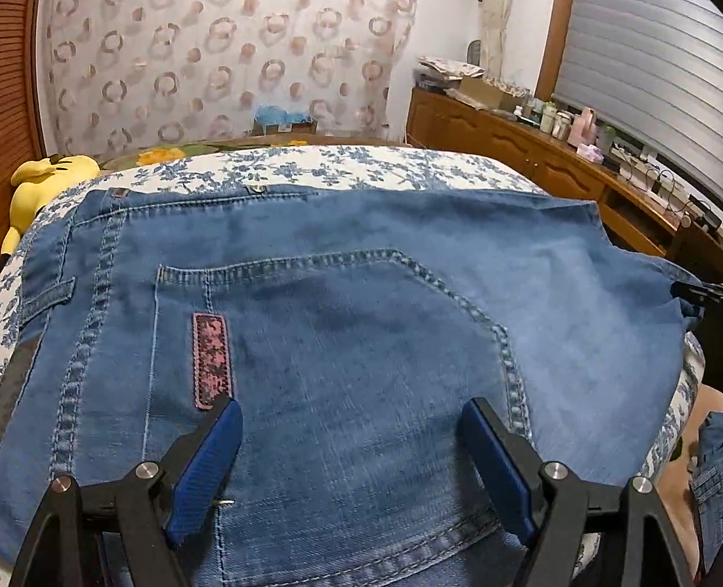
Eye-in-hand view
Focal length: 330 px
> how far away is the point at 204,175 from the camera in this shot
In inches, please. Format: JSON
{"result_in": 11.5}
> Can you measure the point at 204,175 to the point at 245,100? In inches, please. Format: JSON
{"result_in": 65.4}
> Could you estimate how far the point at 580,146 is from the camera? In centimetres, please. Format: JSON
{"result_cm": 115.8}
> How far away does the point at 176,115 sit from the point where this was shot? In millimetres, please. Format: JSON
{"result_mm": 1435}
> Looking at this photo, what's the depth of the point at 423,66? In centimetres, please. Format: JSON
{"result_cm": 173.5}
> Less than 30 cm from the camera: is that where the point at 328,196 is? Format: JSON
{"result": true}
